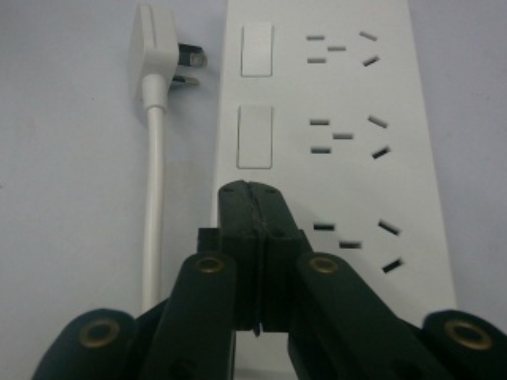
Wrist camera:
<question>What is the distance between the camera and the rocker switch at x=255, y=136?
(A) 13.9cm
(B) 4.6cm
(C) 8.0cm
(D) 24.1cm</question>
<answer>(A) 13.9cm</answer>
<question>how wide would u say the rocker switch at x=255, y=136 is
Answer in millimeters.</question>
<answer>13mm</answer>
